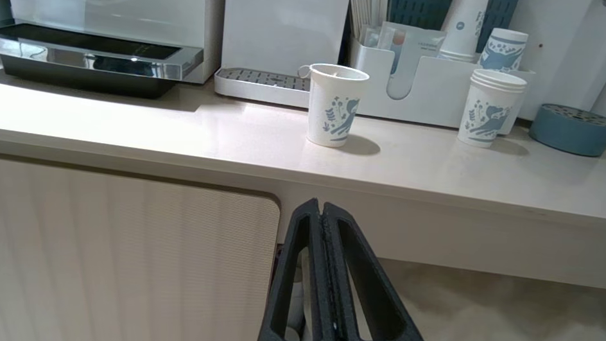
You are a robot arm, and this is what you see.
Tell me the x, y and z of the paper cup as seen from the camera, in inches, with x right, y down, z forward.
Answer:
(13.2, -11.1, 25.5)
